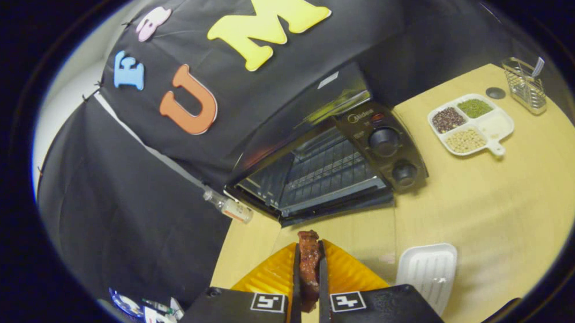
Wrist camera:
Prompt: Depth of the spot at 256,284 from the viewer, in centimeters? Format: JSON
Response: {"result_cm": 7.4}

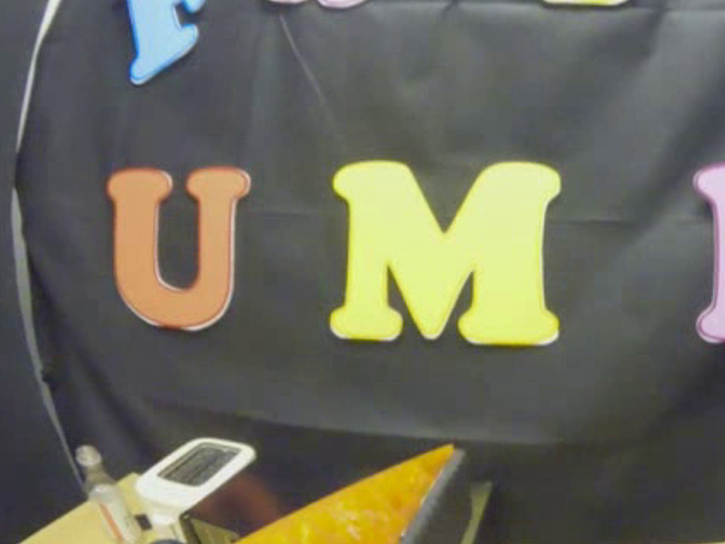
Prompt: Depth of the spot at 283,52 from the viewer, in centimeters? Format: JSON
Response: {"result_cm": 88.0}

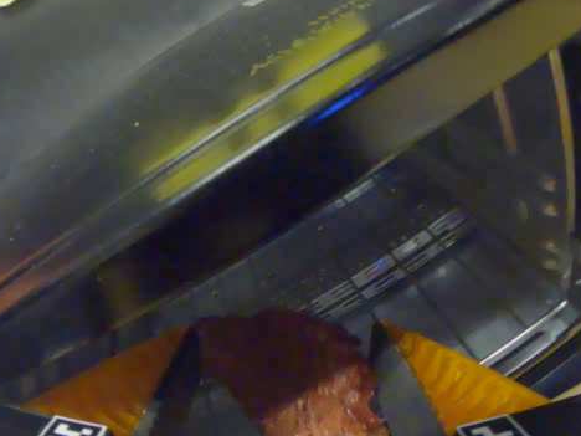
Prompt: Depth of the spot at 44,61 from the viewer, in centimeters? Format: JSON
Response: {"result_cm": 32.4}

